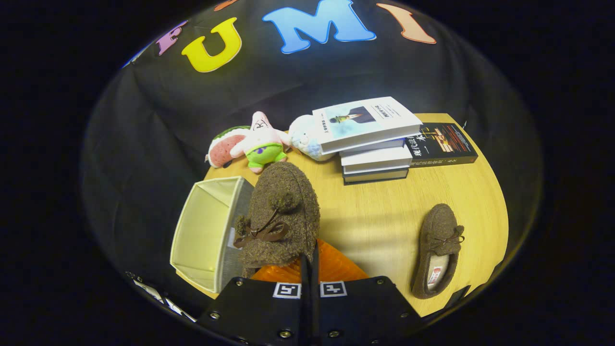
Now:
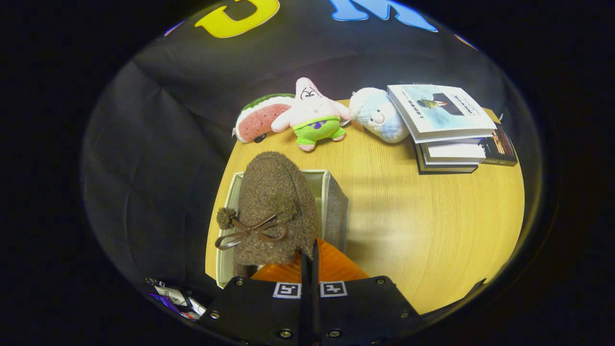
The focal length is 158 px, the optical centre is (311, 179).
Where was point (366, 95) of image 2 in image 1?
[298, 123]
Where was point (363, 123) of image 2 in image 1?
[296, 147]
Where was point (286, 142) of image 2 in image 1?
[245, 166]
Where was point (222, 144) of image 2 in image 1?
[199, 168]
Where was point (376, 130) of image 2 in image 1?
[305, 151]
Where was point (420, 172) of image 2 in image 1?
[345, 183]
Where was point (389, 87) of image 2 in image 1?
[313, 112]
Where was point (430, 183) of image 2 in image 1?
[355, 193]
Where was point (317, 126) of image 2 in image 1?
[259, 151]
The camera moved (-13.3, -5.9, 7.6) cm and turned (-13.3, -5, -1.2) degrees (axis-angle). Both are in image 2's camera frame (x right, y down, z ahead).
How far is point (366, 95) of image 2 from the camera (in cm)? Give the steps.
In image 1: (298, 123)
Lens distortion: too large to triangulate
Depth by eye ≈ 32.6 cm
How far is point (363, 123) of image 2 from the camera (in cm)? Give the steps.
In image 1: (296, 147)
Lens distortion: too large to triangulate
Depth by eye ≈ 36.0 cm
